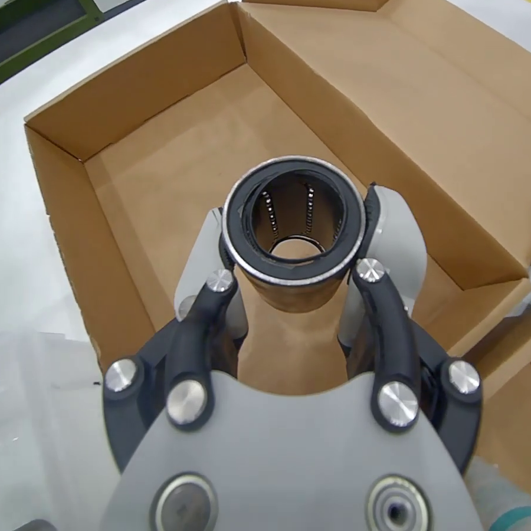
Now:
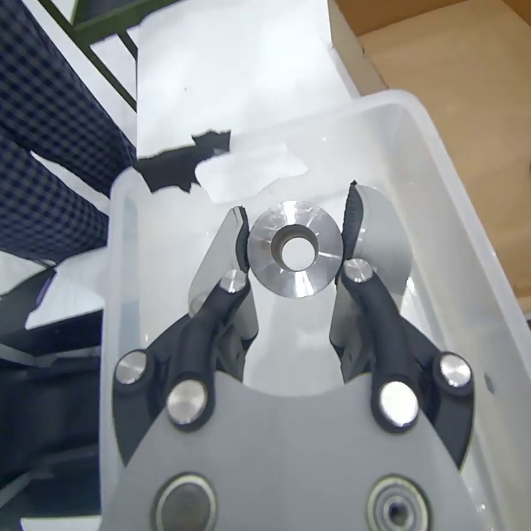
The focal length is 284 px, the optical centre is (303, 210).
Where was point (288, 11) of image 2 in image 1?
hidden
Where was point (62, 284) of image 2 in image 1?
out of view
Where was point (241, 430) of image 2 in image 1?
on the gripper
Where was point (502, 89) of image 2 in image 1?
hidden
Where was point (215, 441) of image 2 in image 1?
on the gripper
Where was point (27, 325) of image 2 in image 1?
out of view
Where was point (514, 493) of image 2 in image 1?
out of view
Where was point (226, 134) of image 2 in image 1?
out of view
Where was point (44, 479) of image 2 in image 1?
out of view
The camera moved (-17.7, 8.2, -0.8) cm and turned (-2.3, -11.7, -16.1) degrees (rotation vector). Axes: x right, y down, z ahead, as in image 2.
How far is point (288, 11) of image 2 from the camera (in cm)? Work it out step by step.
Match in image 1: hidden, so can't triangulate
Estimated depth ≈ 36.7 cm
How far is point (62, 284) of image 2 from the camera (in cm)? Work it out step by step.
Match in image 1: out of view, so can't triangulate
Estimated depth ≈ 54.2 cm
